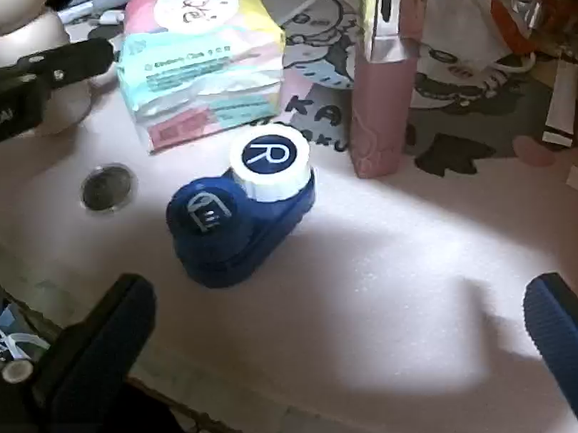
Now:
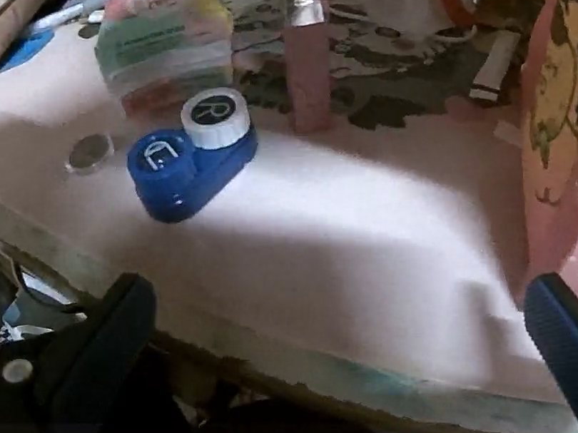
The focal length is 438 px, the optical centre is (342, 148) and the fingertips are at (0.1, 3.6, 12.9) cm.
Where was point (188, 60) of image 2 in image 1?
[230, 86]
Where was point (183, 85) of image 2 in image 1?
[221, 114]
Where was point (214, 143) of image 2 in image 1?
[272, 196]
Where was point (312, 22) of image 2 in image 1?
[400, 59]
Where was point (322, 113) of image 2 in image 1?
[391, 158]
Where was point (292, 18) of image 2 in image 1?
[376, 52]
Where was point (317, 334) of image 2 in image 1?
[398, 420]
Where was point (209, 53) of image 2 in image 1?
[255, 80]
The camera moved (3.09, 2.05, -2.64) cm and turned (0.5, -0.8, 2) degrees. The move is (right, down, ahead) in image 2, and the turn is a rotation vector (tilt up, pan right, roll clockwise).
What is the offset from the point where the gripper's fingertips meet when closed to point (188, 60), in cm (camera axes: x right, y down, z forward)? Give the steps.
Same point in image 1: (230, 86)
Lens distortion: too large to triangulate
Depth ≈ 20.0 cm
Right of the camera ≈ -7.4 cm
Down from the camera ≈ -4.3 cm
From the fingertips = (right, down, depth) − fingertips = (-7.4, -4.3, 20.0) − (0.1, 3.6, 12.9) = (-7.5, -7.9, 7.1) cm
Would closing now pinch that exact spot? no
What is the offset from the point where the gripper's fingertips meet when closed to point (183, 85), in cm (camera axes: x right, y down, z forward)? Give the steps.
Same point in image 1: (221, 114)
Lens distortion: too large to triangulate
Depth ≈ 21.2 cm
Right of the camera ≈ -8.1 cm
Down from the camera ≈ -3.2 cm
From the fingertips = (right, down, depth) − fingertips = (-8.1, -3.2, 21.2) − (0.1, 3.6, 12.9) = (-8.2, -6.8, 8.3) cm
Would closing now pinch that exact spot? no
